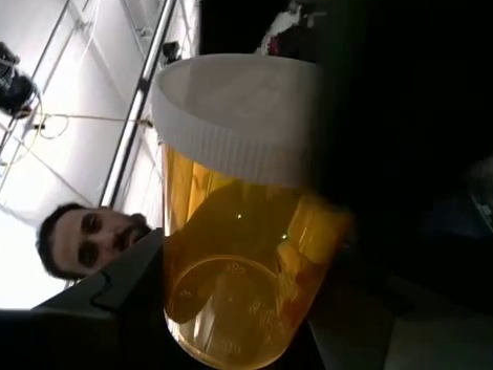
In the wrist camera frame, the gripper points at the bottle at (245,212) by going up.
